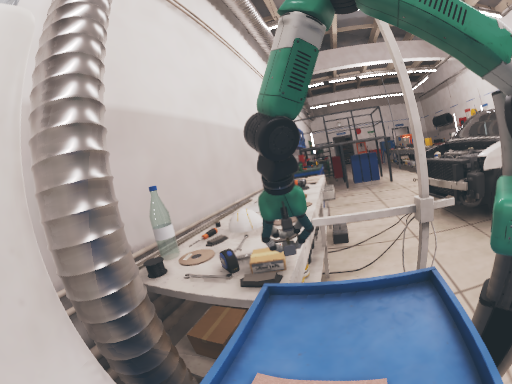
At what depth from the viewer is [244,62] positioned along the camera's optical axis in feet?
9.135

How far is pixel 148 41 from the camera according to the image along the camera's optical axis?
1090mm

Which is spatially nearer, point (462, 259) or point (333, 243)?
point (462, 259)

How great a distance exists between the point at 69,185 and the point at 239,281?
1.584 feet

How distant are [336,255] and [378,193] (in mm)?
3226

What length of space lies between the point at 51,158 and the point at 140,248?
2.615ft

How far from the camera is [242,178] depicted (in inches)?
89.32

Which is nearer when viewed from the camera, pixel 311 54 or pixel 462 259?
pixel 311 54

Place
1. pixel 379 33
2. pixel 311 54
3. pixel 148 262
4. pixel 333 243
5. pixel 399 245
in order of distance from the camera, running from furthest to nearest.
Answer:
pixel 379 33 > pixel 333 243 > pixel 399 245 > pixel 148 262 > pixel 311 54

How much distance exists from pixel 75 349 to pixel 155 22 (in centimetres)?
186.2

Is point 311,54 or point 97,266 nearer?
point 311,54

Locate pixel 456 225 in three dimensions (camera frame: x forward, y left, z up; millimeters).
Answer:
(1894, -2616, -437)

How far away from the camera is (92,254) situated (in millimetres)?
329

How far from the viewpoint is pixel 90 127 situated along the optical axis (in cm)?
34.7

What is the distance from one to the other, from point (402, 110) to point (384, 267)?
1374.2 cm

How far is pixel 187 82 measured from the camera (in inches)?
59.54

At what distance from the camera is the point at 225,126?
6.741 ft

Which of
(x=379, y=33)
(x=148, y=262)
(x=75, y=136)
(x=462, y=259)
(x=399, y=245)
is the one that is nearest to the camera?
(x=75, y=136)

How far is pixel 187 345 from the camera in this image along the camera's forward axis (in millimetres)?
865

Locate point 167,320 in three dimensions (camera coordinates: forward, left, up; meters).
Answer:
(0.953, 0.483, -0.702)

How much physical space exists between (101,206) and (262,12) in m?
5.877

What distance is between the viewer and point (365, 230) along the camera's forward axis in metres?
2.732

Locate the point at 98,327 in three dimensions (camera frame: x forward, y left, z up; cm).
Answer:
(31.6, 35.1, -30.2)
